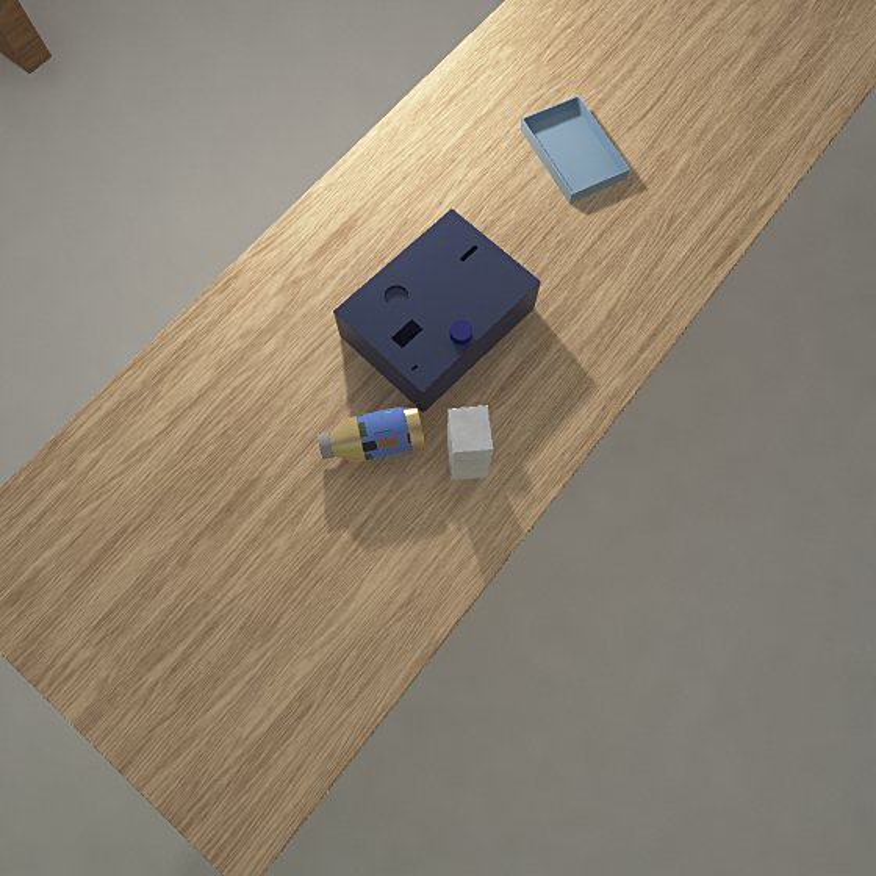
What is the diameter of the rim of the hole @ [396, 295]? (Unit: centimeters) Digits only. 3
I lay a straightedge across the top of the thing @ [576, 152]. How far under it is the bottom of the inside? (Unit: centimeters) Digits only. 2
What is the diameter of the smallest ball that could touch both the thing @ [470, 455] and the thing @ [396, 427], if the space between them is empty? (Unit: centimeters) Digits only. 3
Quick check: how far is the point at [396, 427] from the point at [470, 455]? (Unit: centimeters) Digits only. 10
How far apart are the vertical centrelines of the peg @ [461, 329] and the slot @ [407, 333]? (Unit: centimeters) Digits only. 6
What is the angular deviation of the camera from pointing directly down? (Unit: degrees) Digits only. 19
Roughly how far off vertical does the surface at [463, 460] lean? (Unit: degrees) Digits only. 0
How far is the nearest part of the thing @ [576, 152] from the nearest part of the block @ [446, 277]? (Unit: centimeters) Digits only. 15
